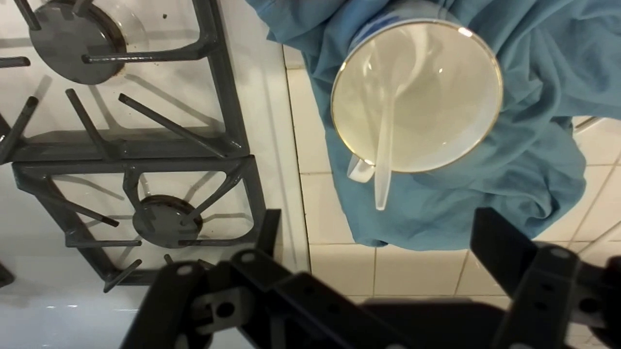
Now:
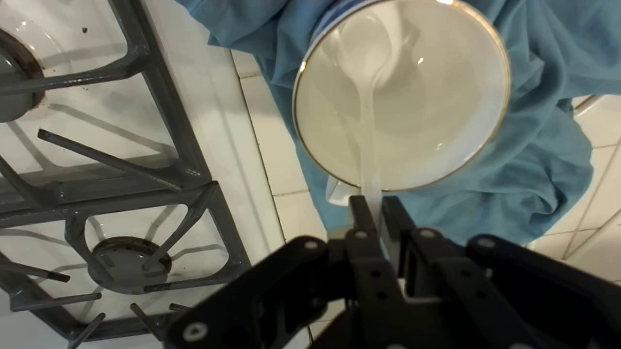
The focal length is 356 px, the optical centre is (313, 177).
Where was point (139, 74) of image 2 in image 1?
[206, 58]
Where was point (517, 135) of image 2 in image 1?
[516, 142]
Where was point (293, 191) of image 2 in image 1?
[318, 172]
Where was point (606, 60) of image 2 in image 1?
[597, 86]
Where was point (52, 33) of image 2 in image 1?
[139, 16]
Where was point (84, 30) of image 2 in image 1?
[164, 16]
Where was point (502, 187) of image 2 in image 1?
[503, 190]
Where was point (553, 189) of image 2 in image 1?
[549, 197]
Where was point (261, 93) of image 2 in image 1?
[303, 83]
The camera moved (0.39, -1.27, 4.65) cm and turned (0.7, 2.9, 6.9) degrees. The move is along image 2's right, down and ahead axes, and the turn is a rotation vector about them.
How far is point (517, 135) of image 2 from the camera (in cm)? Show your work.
Same point in image 1: (516, 142)
Lens distortion: small
Corrected for the turn = (516, 142) rotated by (-0.7, -2.9, -6.9) degrees = (487, 125)
Shift in x = 487 - 517 = -30 px
Pixels from centre = 487 - 313 = 174 px
Depth = (focal length * move right - pixels from centre * move ahead) / shift = (356 * 0.39 - 174 * 4.65) / (-30) = (138.84 - 809.1) / (-30) = -670.26 / (-30) = 22.3 cm
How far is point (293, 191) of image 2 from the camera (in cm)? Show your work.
Same point in image 1: (318, 172)
Lens distortion: small
Corrected for the turn = (318, 172) rotated by (-0.7, -2.9, -6.9) degrees = (300, 177)
Shift in y = 177 - 191 = -14 px
Pixels from centre = 177 - 177 = 0 px
Depth = (focal length * move down - pixels from centre * move ahead) / shift = (356 * (-1.27) - 0 * 4.65) / (-14) = (-452.12 - 0) / (-14) = -452.12 / (-14) = 32.3 cm
